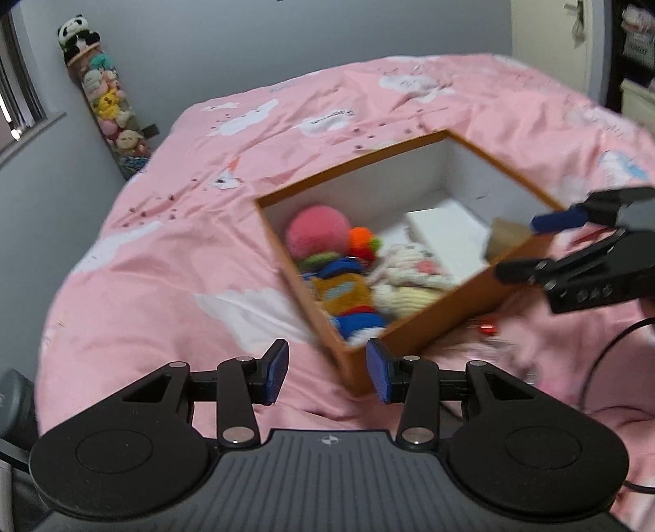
> How far back from the lens is the spot at (158, 357)?
~23.1 centimeters
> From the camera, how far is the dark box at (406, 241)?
Dark box not visible
> How far off is the orange box at (414, 327) from whoever took this picture?
~22.7 centimeters
> Point to a pink cloud-print duvet.
(172, 262)
